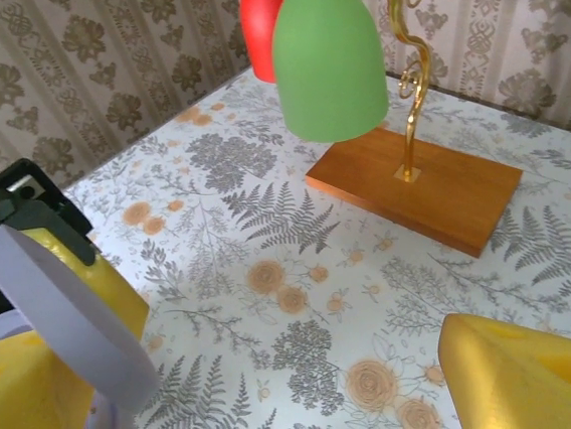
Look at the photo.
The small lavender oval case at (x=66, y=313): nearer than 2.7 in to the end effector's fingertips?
Yes.
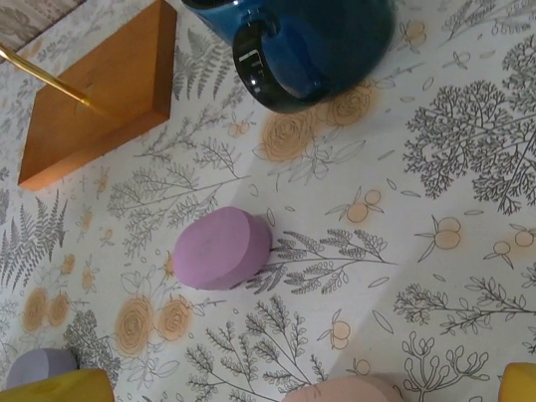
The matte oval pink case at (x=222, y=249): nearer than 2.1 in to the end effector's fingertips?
No.
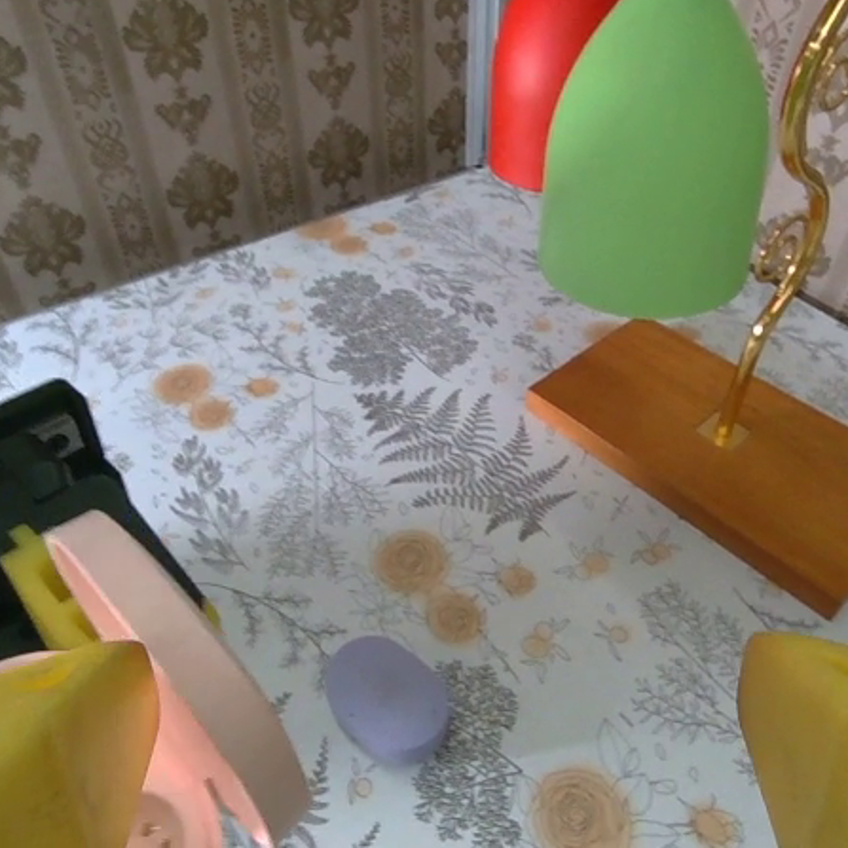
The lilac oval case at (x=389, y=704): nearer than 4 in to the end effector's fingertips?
No.
